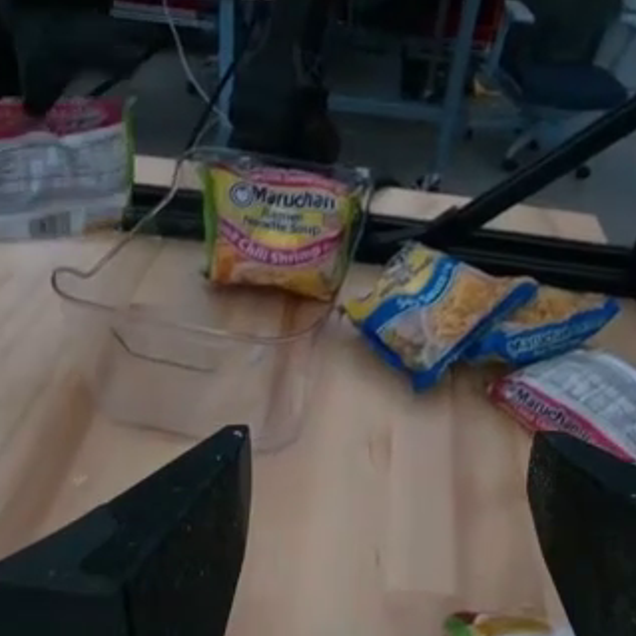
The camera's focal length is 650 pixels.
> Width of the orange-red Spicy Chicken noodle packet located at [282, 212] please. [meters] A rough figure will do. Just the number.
0.13
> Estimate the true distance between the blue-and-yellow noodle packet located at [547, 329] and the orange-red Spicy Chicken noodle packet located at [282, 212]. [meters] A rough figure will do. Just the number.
0.23
